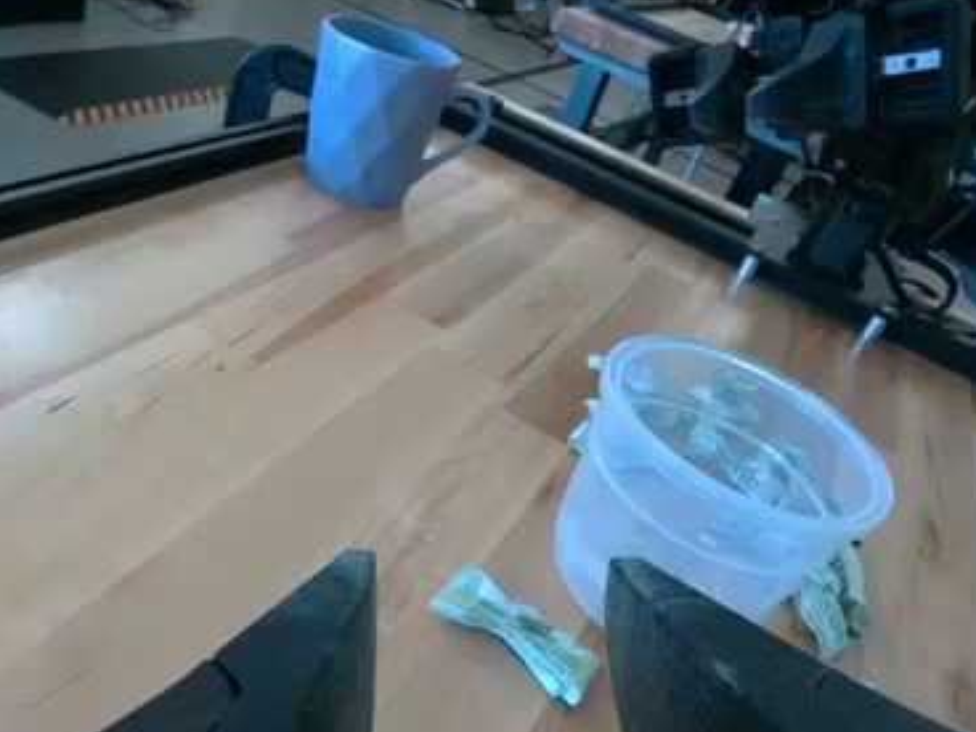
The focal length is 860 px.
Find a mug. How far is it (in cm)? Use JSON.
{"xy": [385, 86], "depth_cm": 51.7}
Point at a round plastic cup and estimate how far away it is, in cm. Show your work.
Pixel: (704, 497)
Edges: (580, 461), (844, 540)
Apparent span = √((844 − 580)² + (540 − 461)²) = 276 px
True span ≈ 9.1 cm
Depth = focal length × true span / apparent span = 860 × 9.1 / 276 = 28.4 cm
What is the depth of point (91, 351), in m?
0.36
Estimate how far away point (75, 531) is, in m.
0.28
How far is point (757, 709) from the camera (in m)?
0.07
